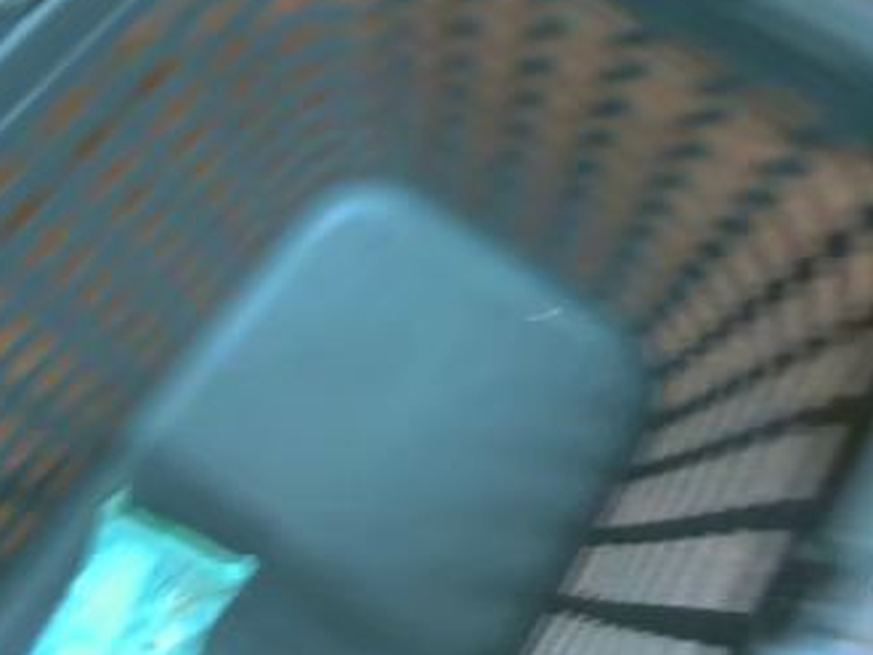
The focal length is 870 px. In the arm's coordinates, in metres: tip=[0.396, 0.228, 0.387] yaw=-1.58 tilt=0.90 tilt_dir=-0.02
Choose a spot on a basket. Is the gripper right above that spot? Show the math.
Basket: pixel (428, 221)
Where the gripper would land: (398, 616)
Error right in the picture ≈ 0.014 m
Error up in the picture ≈ 0.207 m
Picture right, in the arm's axes = (cos(yaw), sin(yaw)) = (cos(-1.58), sin(-1.58)) = (-0.009, -1.000)
Picture up, in the arm's axes = (-sin(yaw), cos(yaw)) = (1.000, -0.009)
Move = error right * picture right + error up * picture up = 0.014 * (-0.009, -1.000) + 0.207 * (1.000, -0.009) = (0.207, -0.016) m
Goal = tip + move = (0.396, 0.228) + (0.207, -0.016) = (0.603, 0.212) m
Length of the move = sqrt(0.207^2 + (-0.016)^2) = 0.208 m
Lined up (within 0.02 m)? 0.208 >= 0.02, so no
